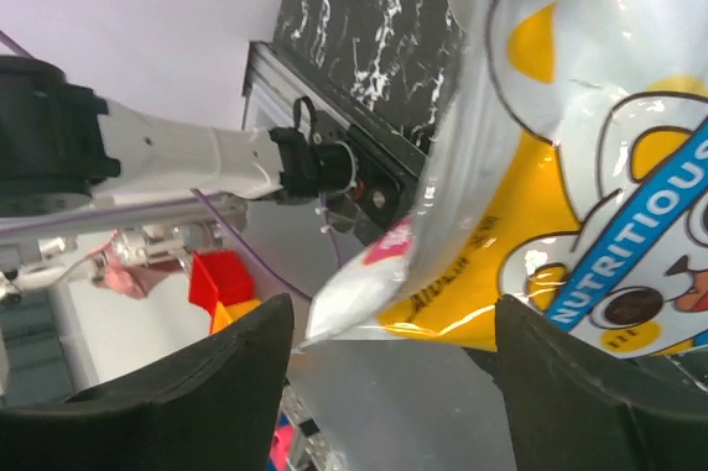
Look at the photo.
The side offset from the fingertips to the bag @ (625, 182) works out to 76 mm to the right.
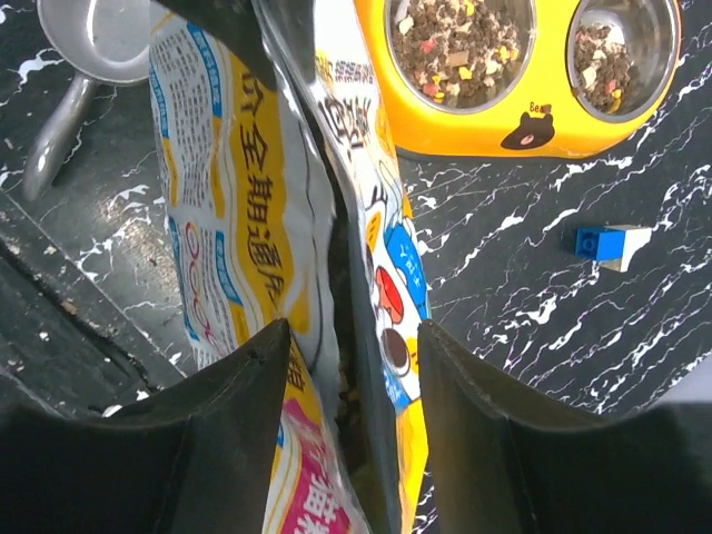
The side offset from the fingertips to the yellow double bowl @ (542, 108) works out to 171 mm to the right.
